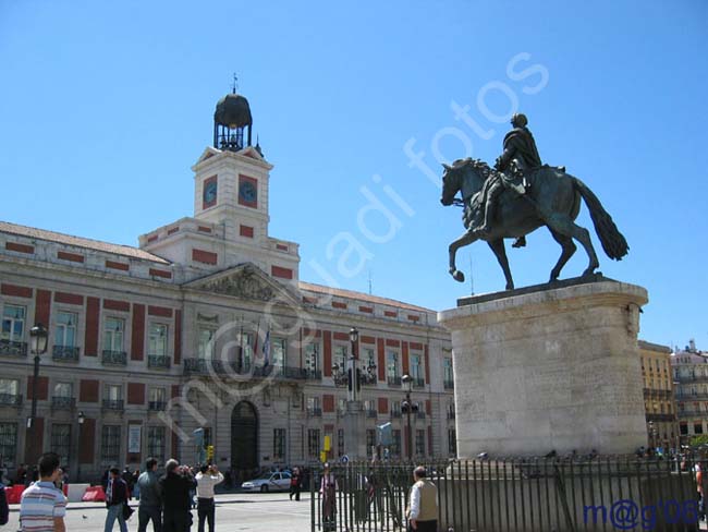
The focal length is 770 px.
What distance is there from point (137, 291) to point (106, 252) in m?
2.57

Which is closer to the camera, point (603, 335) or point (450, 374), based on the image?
point (603, 335)

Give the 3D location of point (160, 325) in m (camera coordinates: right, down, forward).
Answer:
(-10.15, 3.12, 40.19)

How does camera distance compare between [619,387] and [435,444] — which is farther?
[435,444]

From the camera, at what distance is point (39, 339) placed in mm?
18719

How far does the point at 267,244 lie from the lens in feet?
153

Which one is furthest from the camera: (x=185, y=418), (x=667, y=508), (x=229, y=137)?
(x=229, y=137)

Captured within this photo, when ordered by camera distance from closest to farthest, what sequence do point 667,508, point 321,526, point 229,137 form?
point 667,508
point 321,526
point 229,137

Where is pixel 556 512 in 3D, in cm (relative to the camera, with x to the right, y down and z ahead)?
(232, 283, 878)

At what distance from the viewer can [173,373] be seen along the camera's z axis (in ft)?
131

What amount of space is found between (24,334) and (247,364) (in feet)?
41.2

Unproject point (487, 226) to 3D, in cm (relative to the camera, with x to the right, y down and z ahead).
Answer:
(187, -56, 1073)

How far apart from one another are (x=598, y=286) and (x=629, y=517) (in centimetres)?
267

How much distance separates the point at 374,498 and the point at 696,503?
4.81m

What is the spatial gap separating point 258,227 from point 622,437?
3881 centimetres

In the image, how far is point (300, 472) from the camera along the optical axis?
3114cm

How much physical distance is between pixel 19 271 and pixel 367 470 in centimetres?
2815

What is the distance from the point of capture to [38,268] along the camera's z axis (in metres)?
35.5

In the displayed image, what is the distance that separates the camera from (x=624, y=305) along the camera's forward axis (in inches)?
370

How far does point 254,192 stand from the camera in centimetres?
4697

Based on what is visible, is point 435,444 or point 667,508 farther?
point 435,444

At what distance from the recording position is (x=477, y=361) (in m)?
10.2

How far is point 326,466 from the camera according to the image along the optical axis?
12.4m
